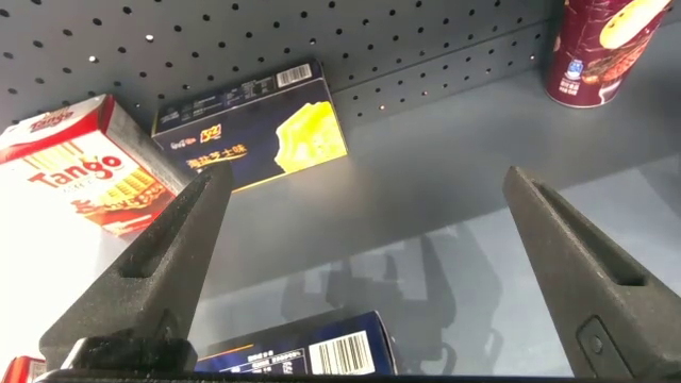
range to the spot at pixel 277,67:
13 in
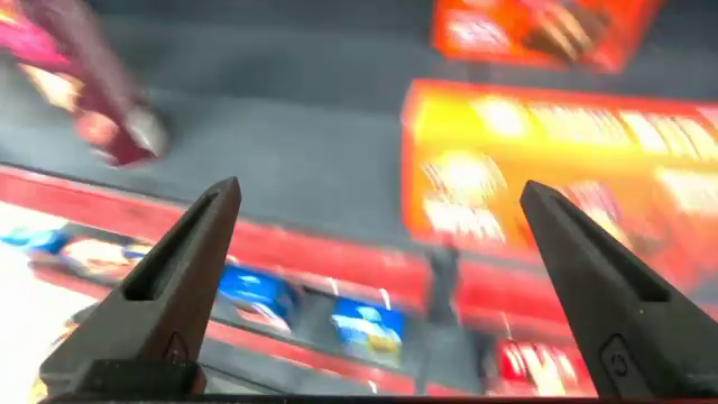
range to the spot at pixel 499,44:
16 in
